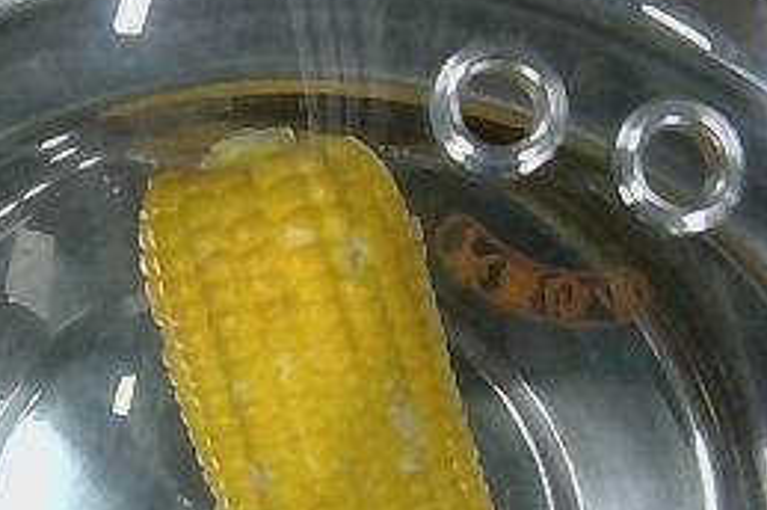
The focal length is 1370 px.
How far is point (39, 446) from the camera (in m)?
0.289
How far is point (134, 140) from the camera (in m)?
0.229
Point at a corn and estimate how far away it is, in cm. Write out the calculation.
Location: (279, 253)
Edge pixels: (190, 432), (448, 363)
Apparent size = √((448 − 190)² + (432 − 363)²) = 267 px
Actual size ≈ 4.8 cm
Depth = focal length × actual size / apparent size = 1370 × 4.8 / 267 = 24.6 cm
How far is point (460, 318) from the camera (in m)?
0.283
